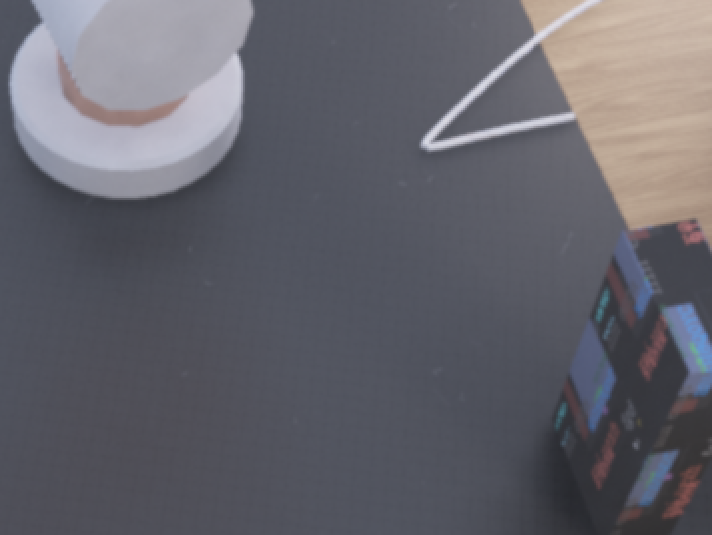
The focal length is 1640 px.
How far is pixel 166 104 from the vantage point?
973 mm

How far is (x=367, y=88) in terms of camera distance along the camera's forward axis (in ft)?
3.46

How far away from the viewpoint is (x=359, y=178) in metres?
1.01

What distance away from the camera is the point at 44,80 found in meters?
0.99

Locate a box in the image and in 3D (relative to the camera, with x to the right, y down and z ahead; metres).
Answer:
(655, 382), at (0.138, 0.053, 0.778)

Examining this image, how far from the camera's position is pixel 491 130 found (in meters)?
1.04

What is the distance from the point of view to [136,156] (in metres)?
0.96

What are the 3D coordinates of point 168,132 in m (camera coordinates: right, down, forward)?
(-0.112, -0.081, 0.976)

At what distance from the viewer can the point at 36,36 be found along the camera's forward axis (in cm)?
101.0

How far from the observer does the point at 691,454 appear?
2.664ft

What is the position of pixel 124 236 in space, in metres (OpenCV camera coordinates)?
(-0.138, -0.018, 0.972)
